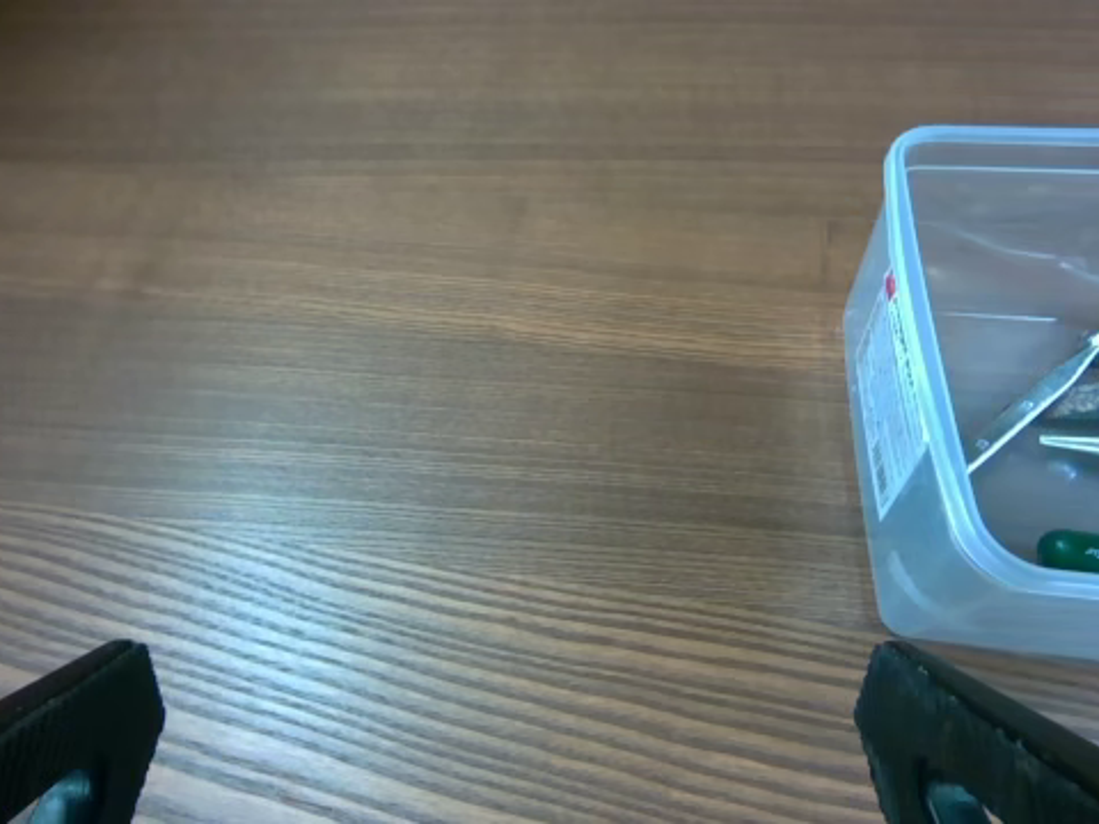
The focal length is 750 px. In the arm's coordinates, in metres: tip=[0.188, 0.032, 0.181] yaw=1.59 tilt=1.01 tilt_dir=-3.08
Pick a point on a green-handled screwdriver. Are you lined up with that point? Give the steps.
Green-handled screwdriver: pixel (1072, 550)
Going straight down, the gripper lands at: (553, 801)
Error right in the picture ≈ 0.207 m
Error up in the picture ≈ 0.087 m
Picture right, in the arm's axes = (cos(yaw), sin(yaw)) = (cos(1.59), sin(1.59)) = (-0.019, 1.000)
Picture up, in the arm's axes = (-sin(yaw), cos(yaw)) = (-1.000, -0.019)
Move = error right * picture right + error up * picture up = 0.207 * (-0.019, 1.000) + 0.087 * (-1.000, -0.019) = (-0.091, 0.205) m
Goal = tip + move = (0.188, 0.032) + (-0.091, 0.205) = (0.097, 0.237) m
Distance to move = sqrt((-0.091)^2 + 0.205^2) = 0.224 m
Lined up (within 0.02 m)? 0.224 >= 0.02, so no
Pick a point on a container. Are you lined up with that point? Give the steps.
Container: pixel (1047, 225)
Going straight down, the gripper lands at: (553, 801)
Error right in the picture ≈ 0.212 m
Error up in the picture ≈ 0.209 m
Picture right, in the arm's axes = (cos(yaw), sin(yaw)) = (cos(1.59), sin(1.59)) = (-0.019, 1.000)
Picture up, in the arm's axes = (-sin(yaw), cos(yaw)) = (-1.000, -0.019)
Move = error right * picture right + error up * picture up = 0.212 * (-0.019, 1.000) + 0.209 * (-1.000, -0.019) = (-0.213, 0.208) m
Goal = tip + move = (0.188, 0.032) + (-0.213, 0.208) = (-0.025, 0.240) m
Distance to move = sqrt((-0.213)^2 + 0.208^2) = 0.298 m
Lined up (within 0.02 m)? 0.298 >= 0.02, so no
